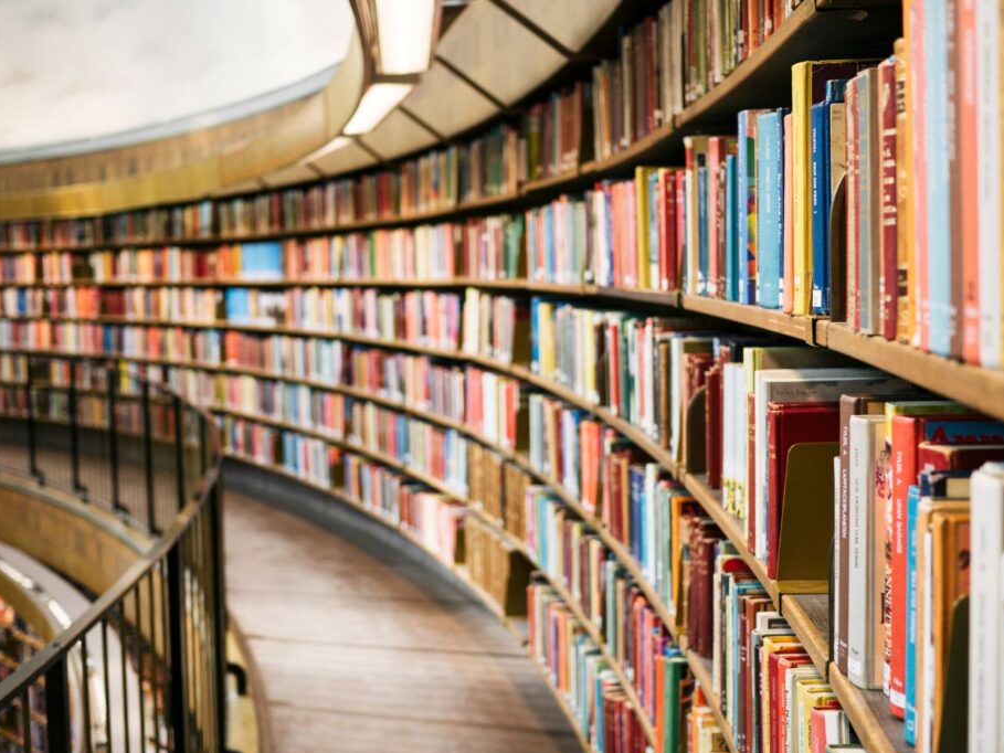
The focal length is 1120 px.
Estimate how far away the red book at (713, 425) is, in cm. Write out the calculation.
Edge pixels: (713, 362), (713, 490)
True span ≈ 23.9 cm
Span in the image = 490 − 362 = 128 px
Depth = focal length × true span / span in the image = 1120 × 23.9 / 128 = 209.1 cm
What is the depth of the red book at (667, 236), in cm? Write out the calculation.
Edge pixels: (666, 168), (669, 290)
True span ≈ 26.3 cm
Span in the image = √((669 − 666)² + (290 − 168)²) = 122 px
Depth = focal length × true span / span in the image = 1120 × 26.3 / 122 = 241.4 cm
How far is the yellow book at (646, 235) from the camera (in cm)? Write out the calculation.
Edge pixels: (646, 167), (645, 288)
True span ≈ 28.3 cm
Span in the image = √((646 − 645)² + (288 − 167)²) = 121 px
Depth = focal length × true span / span in the image = 1120 × 28.3 / 121 = 262.0 cm
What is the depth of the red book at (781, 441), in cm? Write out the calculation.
Edge pixels: (775, 402), (775, 577)
True span ≈ 24.7 cm
Span in the image = 577 − 402 = 175 px
Depth = focal length × true span / span in the image = 1120 × 24.7 / 175 = 158.1 cm
